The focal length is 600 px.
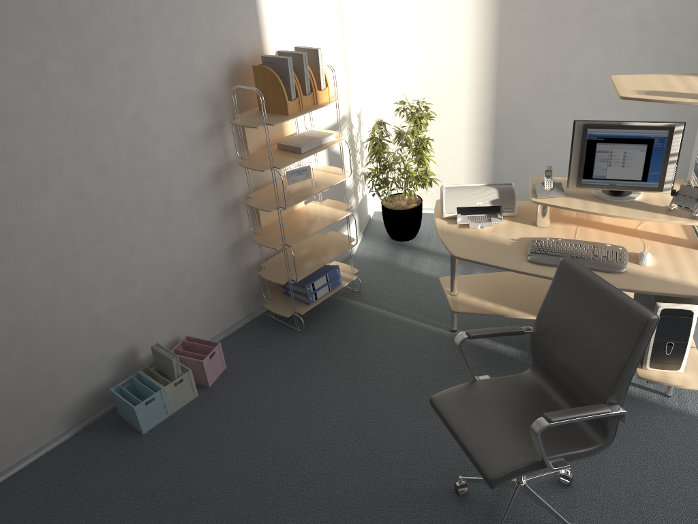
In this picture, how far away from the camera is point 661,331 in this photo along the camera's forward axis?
9.88 feet

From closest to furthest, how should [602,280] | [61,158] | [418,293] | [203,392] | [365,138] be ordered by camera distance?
1. [602,280]
2. [61,158]
3. [203,392]
4. [418,293]
5. [365,138]

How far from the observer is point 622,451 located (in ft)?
9.49

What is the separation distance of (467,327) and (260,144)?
1727mm

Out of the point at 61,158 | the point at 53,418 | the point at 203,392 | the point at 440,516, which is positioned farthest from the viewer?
the point at 203,392

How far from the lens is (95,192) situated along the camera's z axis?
3038 mm

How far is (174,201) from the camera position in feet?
11.2

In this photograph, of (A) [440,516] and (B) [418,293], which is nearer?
(A) [440,516]

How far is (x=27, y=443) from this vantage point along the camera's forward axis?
3.13 metres

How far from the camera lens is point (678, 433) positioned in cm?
296

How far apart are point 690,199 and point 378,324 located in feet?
6.27

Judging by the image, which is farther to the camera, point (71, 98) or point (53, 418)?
point (53, 418)

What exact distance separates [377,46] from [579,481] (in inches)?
135

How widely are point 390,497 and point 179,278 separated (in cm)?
174

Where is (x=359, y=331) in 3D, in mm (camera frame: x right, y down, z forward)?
(68, 449, 3888)

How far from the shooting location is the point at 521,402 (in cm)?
251

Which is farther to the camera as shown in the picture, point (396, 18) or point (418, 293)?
point (396, 18)

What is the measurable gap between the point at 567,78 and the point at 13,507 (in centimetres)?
442

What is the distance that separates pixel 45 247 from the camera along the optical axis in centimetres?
292

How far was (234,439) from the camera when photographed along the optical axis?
125 inches

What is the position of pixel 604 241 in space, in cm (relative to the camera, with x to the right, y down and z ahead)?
(134, -11, 318)

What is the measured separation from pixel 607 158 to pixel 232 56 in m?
2.12

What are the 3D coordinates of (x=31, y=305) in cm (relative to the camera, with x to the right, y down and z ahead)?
(-155, 21, 295)
